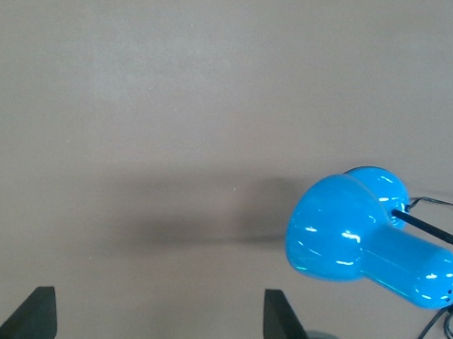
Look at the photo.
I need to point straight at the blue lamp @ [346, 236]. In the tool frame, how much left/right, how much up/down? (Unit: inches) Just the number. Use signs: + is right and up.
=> (6.3, -0.9)
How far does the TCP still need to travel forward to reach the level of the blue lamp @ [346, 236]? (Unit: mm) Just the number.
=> 160
